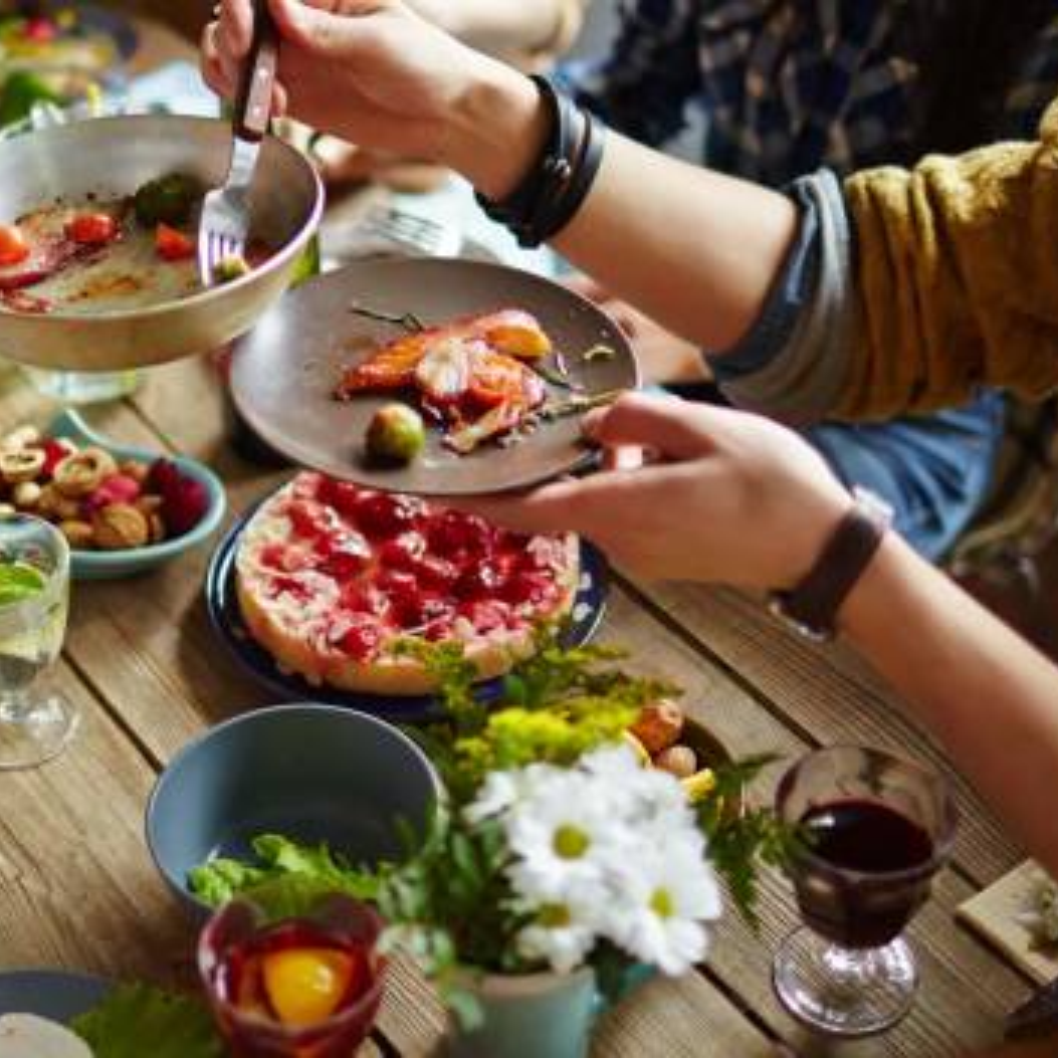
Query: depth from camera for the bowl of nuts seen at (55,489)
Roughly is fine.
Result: 160 cm.
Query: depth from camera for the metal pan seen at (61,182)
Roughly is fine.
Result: 157 cm.
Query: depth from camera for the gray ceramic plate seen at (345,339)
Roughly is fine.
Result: 156 cm.
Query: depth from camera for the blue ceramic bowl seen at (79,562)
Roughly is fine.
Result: 156 cm.
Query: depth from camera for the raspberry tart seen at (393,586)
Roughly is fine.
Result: 152 cm.
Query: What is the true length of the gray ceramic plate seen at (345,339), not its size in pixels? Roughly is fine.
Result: around 24 cm
